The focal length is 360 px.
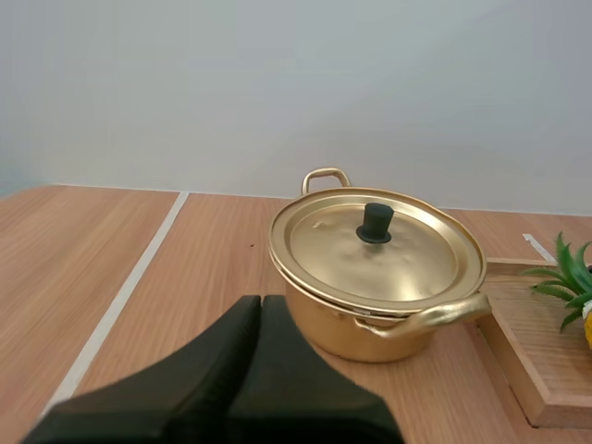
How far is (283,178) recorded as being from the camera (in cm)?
48.7

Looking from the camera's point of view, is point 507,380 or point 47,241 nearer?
point 507,380

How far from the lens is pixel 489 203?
1.646 feet

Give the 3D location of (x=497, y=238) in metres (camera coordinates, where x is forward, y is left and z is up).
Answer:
(0.446, -0.245, -0.027)

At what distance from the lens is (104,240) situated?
0.390 m

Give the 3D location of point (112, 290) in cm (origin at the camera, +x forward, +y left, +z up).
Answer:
(32.5, 17.1, -6.7)

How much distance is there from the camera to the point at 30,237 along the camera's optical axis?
0.386m

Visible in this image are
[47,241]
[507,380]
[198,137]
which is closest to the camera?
[507,380]

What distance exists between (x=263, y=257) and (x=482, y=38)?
34.2 centimetres

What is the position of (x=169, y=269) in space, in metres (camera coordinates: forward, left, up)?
(0.357, 0.130, -0.052)

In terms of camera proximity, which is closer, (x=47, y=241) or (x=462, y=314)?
(x=462, y=314)

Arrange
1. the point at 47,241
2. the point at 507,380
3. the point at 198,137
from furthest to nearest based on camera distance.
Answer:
the point at 198,137 → the point at 47,241 → the point at 507,380

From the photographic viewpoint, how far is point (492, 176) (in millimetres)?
481

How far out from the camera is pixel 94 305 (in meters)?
0.309

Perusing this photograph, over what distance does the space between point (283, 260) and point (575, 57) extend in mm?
414

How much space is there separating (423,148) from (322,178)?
0.443ft

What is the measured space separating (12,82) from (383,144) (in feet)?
1.487

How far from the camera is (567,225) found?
48.5 centimetres

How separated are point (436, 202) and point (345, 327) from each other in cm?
31.5

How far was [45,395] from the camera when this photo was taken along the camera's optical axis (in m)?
0.238

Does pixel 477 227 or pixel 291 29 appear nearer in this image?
pixel 291 29

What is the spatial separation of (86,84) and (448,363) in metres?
0.481

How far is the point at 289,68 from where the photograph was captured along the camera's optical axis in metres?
0.415
